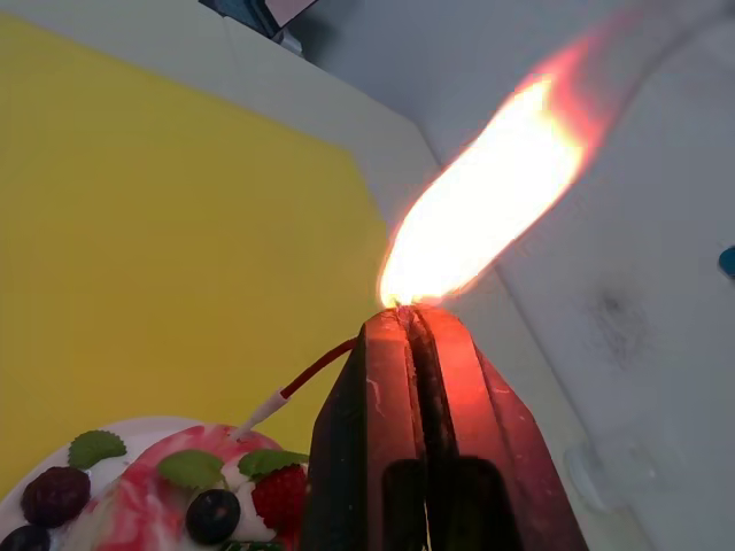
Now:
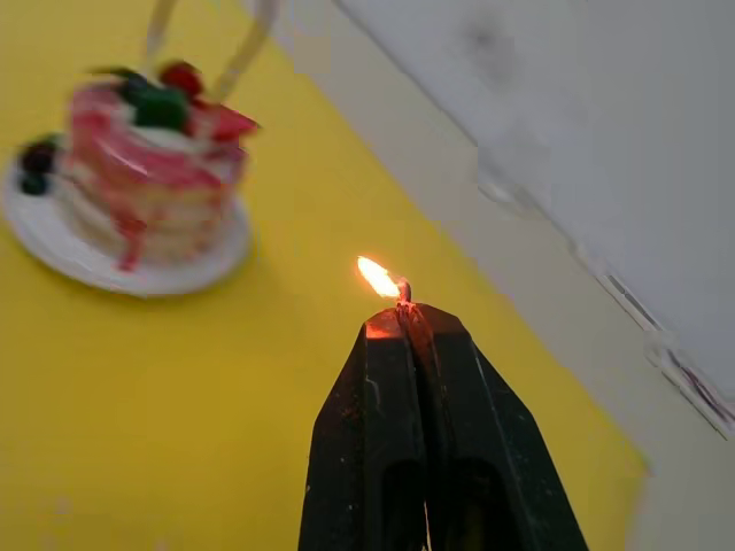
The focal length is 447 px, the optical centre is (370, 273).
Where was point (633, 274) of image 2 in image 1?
out of view
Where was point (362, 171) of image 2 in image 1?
hidden
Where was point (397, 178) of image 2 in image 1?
hidden
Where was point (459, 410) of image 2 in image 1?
on the gripper
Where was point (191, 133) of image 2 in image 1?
out of view
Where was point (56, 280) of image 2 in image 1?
out of view
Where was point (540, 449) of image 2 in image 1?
on the gripper
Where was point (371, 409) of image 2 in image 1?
on the gripper
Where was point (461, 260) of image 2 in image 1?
out of view
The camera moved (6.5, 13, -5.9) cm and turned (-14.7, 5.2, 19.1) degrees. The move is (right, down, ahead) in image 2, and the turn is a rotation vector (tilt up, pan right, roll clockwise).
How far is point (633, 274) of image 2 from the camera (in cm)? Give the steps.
Match in image 1: out of view, so can't triangulate
Estimated depth ≈ 61.2 cm
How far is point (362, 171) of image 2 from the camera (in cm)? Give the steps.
Match in image 1: hidden, so can't triangulate
Estimated depth ≈ 42.4 cm
